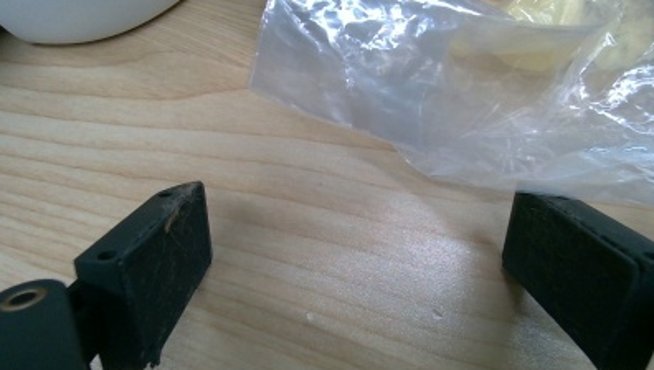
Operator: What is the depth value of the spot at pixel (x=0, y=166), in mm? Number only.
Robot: 114
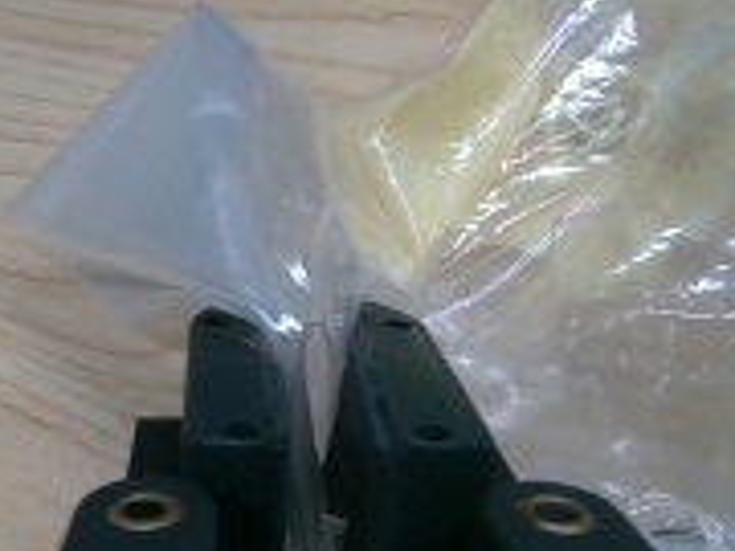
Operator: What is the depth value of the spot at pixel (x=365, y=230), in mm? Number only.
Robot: 122
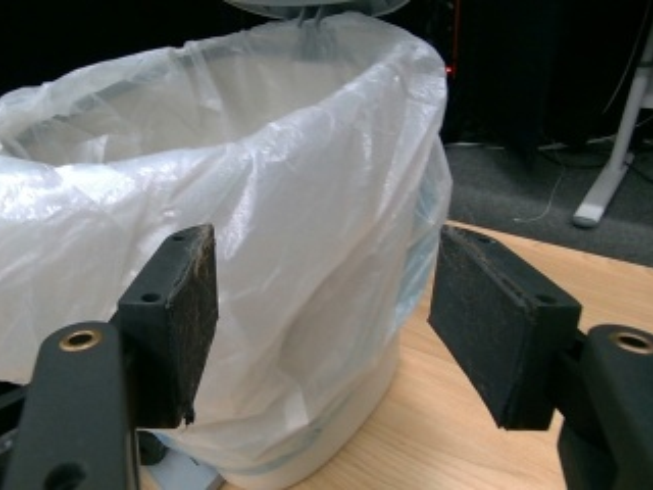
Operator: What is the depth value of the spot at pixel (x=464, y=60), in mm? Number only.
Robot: 1728
